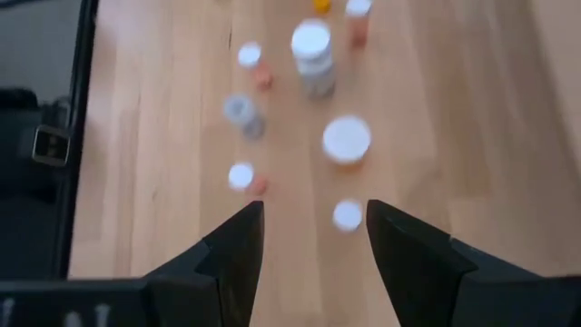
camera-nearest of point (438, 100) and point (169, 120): point (438, 100)
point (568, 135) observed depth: 0.301 m
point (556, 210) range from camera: 0.289 m
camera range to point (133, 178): 0.391 m
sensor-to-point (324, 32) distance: 0.290 m
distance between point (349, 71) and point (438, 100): 0.109 m
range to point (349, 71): 0.367 m
